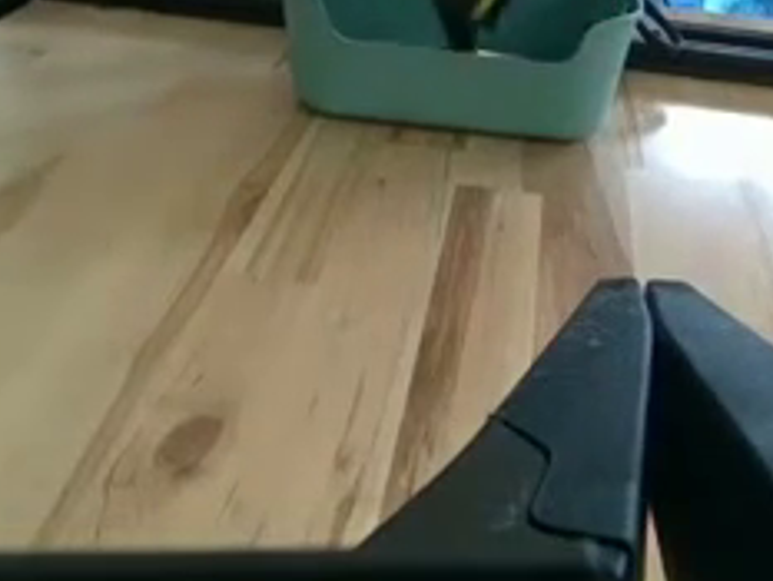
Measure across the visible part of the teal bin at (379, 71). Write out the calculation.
Actual span ≈ 18.5 cm
Edges: (287, 17), (626, 55)
Span in the image = √((626 − 287)² + (55 − 17)²) = 341 px
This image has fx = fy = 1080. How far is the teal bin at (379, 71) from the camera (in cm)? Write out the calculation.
Depth = focal length × actual span ÷ span in the image = 1080 × 18.5 ÷ 341 = 58.6 cm
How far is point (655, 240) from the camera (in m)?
0.519
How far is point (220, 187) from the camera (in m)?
0.513
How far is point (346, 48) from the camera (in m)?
0.582
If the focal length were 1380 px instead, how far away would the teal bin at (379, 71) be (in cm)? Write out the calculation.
Depth = focal length × actual span ÷ span in the image = 1380 × 18.5 ÷ 341 = 74.9 cm
